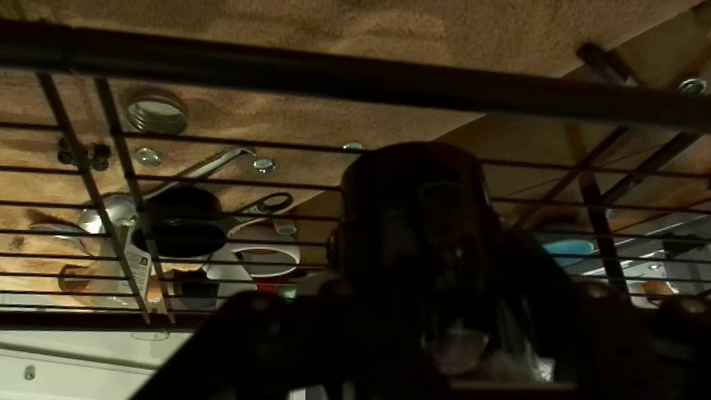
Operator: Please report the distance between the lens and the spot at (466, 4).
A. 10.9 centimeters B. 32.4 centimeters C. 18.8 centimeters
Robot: B
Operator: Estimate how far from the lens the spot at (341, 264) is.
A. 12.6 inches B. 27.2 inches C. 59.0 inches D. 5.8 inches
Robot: D
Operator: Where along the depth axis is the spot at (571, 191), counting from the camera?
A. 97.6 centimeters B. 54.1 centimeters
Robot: B
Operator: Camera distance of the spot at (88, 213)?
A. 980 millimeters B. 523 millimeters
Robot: B
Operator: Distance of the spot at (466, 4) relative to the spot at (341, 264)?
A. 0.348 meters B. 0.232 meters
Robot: B
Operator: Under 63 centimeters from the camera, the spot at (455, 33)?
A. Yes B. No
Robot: A
